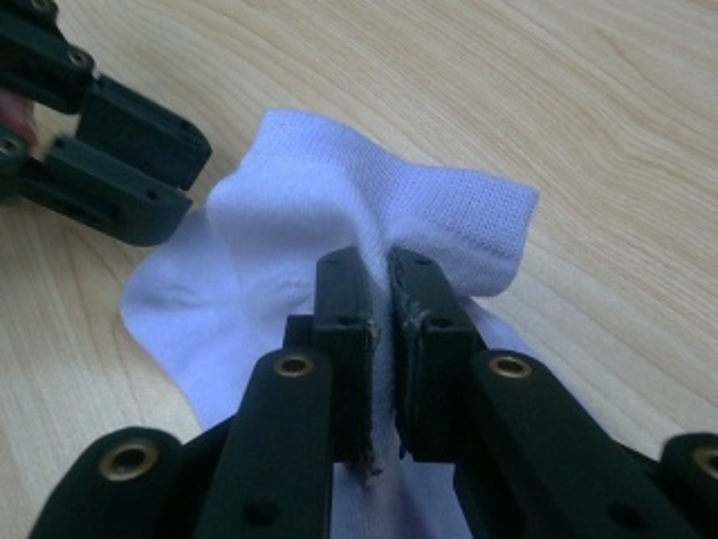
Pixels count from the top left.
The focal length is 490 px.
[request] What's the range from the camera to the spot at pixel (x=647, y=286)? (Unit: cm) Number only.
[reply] 15.5
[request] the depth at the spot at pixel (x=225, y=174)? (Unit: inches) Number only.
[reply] 7.5
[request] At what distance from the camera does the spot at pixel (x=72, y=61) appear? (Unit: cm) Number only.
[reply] 13.7
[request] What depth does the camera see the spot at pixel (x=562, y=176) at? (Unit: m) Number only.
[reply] 0.178
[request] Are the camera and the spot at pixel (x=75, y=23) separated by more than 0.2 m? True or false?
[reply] true
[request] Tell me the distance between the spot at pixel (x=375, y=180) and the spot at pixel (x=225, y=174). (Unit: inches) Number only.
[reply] 4.0
